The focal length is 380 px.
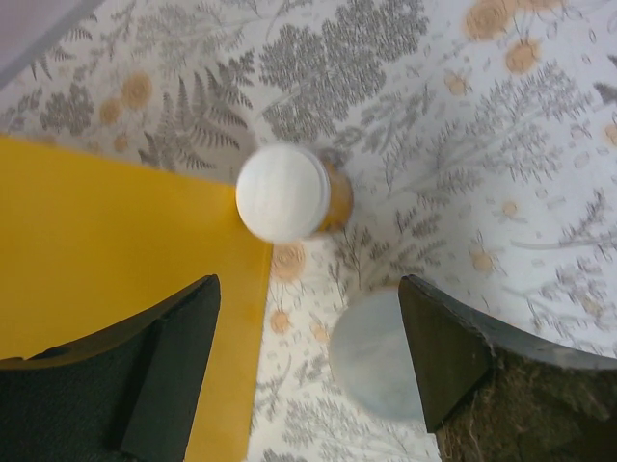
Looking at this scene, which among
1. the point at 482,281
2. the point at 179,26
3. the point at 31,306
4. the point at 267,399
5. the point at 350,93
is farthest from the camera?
the point at 179,26

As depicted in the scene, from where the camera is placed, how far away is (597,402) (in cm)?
5.0

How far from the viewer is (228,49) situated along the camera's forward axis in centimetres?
34.6

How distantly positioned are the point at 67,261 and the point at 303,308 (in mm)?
199

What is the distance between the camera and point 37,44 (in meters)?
0.439

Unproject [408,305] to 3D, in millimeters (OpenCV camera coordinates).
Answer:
(35, 26, 139)

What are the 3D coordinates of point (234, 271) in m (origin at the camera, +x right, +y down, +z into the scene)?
(-0.056, 0.027, 0.276)

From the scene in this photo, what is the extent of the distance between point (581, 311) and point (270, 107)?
28.4 cm

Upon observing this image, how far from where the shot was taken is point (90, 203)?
15.8cm

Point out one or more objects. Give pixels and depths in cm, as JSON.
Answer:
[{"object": "pale-lidded can", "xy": [379, 352], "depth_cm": 21.2}, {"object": "white-lidded can", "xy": [281, 190], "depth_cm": 24.6}]

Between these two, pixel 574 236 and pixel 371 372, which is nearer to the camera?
pixel 371 372

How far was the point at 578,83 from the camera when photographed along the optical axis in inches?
9.87

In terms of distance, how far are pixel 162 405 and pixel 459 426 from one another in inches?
2.88

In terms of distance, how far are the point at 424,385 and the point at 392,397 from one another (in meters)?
0.102

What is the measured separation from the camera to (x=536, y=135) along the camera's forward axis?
25.9 cm

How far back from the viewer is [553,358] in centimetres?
6.8

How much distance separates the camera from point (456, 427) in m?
0.094

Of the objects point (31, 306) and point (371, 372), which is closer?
point (31, 306)
